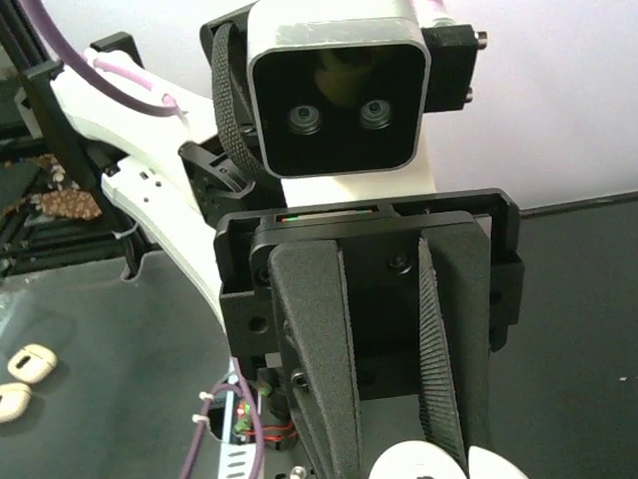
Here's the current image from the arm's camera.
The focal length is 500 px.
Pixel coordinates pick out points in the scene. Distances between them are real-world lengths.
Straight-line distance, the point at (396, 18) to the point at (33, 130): 120.9 centimeters.
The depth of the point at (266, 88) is 12.4 centimeters.
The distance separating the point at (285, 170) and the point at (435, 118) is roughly 58.0 centimeters.
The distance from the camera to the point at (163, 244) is 46.1 centimeters.
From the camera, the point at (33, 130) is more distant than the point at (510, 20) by 54.1 centimeters.
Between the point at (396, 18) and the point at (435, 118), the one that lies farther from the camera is the point at (435, 118).
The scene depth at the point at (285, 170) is 14.4 centimeters.
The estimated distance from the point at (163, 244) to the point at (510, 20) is 48.5 centimeters.
